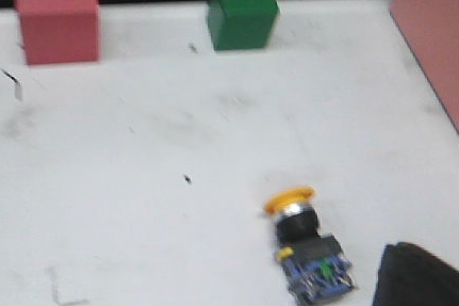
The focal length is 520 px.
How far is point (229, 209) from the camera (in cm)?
37.9
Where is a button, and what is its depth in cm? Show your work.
Position in the image: (310, 250)
Endpoints: (283, 191), (329, 301)
Size in pixels = √((329 − 283)² + (301 − 191)²) = 119 px
Actual size ≈ 7.6 cm
Distance from the camera = focal length × actual size ÷ size in pixels = 520 × 7.6 ÷ 119 = 33.2 cm
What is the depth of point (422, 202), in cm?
40.2
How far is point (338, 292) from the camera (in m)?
0.33
